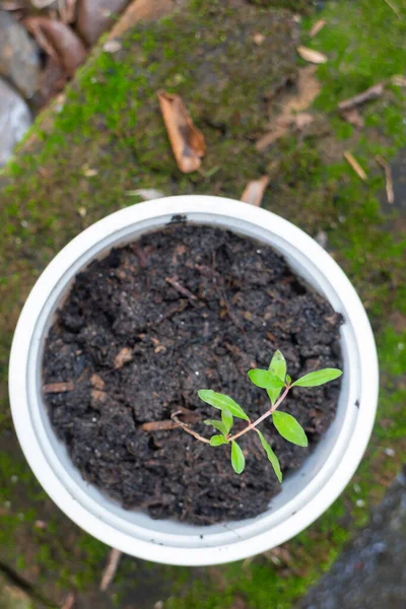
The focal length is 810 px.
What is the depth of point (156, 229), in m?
0.343
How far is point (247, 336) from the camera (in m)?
0.343
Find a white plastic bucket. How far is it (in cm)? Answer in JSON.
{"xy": [295, 487], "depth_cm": 33.8}
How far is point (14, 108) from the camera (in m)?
0.461
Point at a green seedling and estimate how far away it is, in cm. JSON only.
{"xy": [278, 418], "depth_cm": 30.2}
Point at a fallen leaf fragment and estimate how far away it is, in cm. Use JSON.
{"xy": [182, 132], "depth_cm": 41.3}
